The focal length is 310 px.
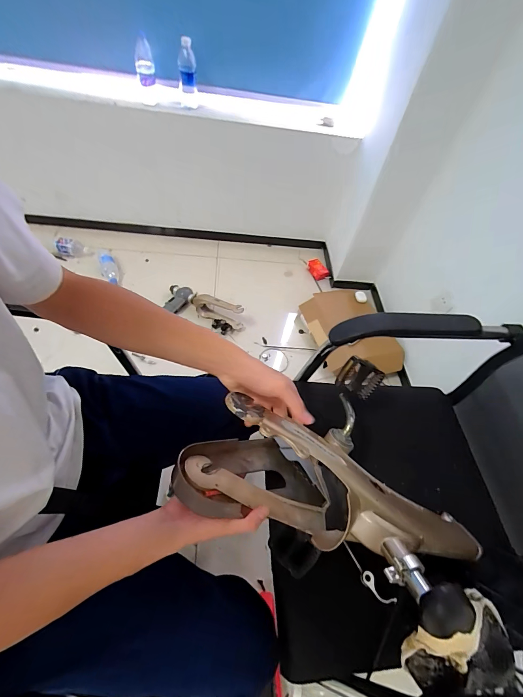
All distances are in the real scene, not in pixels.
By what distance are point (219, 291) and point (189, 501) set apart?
1.274 meters

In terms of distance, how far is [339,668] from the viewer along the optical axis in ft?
1.462

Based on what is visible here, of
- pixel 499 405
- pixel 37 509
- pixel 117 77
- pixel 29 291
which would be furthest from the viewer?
pixel 117 77

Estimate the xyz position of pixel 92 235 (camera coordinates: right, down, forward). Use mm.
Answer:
(-822, -548, 1528)

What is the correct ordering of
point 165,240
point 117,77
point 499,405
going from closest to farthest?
1. point 499,405
2. point 117,77
3. point 165,240

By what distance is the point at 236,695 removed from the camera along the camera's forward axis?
0.387 meters

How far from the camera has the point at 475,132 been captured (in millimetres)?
1124

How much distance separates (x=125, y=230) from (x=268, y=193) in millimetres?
758

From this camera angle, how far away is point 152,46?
1.222m

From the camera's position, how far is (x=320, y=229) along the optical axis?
65.24 inches

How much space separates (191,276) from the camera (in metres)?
1.569

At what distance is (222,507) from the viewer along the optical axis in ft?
1.227

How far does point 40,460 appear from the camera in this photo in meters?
0.356

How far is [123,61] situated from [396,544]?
5.456 feet

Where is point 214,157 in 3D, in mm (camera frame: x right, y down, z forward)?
(-199, -810, 1335)

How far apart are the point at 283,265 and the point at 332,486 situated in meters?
1.306

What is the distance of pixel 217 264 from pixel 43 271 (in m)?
1.336

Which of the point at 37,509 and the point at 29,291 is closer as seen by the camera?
the point at 29,291

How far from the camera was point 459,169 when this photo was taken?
49.32 inches

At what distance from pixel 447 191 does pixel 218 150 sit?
98.1 centimetres

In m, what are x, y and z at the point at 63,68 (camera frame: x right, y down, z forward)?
(-0.737, -1.040, 1.168)

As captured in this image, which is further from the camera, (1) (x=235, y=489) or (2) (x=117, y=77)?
(2) (x=117, y=77)

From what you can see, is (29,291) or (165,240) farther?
(165,240)
